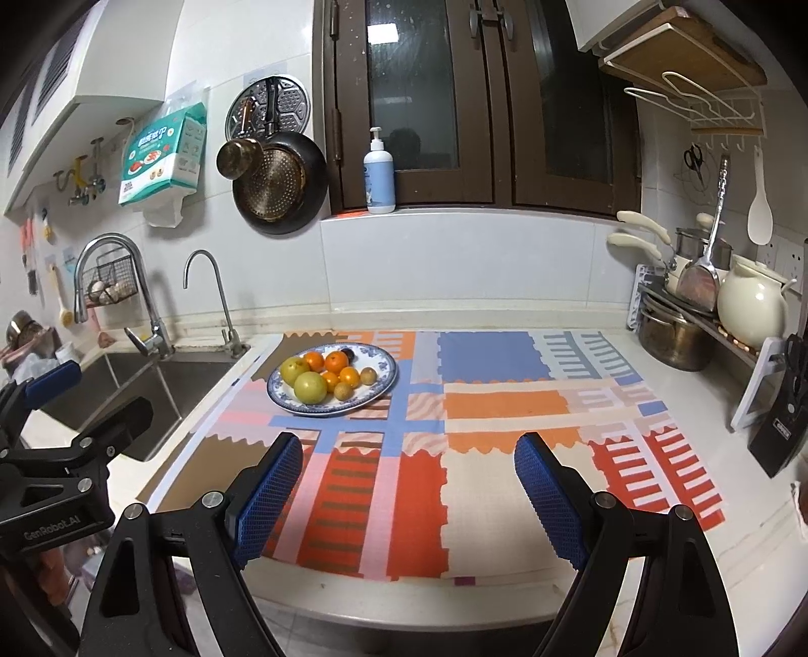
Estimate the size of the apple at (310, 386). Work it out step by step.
True size ~ 4.6 cm
Edge pixels: (310, 371), (310, 404)
Apparent size = 404 - 371 = 33 px
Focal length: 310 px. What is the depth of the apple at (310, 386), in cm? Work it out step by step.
Depth = focal length * true size / apparent size = 310 * 4.6 / 33 = 43.2 cm
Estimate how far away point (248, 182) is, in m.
0.508
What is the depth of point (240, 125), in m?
0.474
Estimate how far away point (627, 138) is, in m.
0.480
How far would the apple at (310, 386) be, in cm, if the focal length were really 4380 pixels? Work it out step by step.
Depth = focal length * true size / apparent size = 4380 * 4.6 / 33 = 610.5 cm
